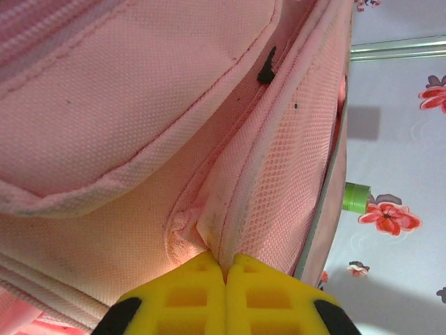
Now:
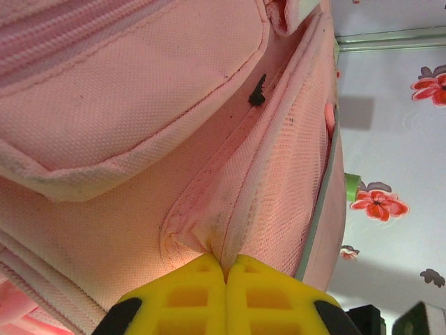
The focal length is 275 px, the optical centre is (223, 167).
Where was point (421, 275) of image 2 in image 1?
[438, 294]
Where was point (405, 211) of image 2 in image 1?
[417, 224]
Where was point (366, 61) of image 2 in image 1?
[372, 71]
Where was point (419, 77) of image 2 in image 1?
[426, 86]
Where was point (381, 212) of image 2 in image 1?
[392, 226]
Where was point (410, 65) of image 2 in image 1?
[418, 73]
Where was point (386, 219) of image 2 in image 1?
[397, 233]
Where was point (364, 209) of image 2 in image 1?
[374, 223]
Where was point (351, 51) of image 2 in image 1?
[356, 61]
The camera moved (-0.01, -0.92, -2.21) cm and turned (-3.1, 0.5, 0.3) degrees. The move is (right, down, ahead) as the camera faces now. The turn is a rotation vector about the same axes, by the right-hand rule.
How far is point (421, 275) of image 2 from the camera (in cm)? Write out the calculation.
In image 1: (438, 294)
Lens distortion: small
Corrected for the turn = (438, 294) rotated by (3.1, -0.5, -0.3) degrees = (430, 275)
Parallax in x = 430 - 421 = 9 px, too small to triangulate
Depth by eye ~ 57.7 cm
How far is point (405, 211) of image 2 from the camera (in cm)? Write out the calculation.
In image 1: (417, 224)
Lens distortion: small
Corrected for the turn = (417, 224) rotated by (3.1, -0.5, -0.3) degrees = (412, 207)
Parallax in x = 412 - 405 = 7 px, too small to triangulate
Depth by eye ~ 59.6 cm
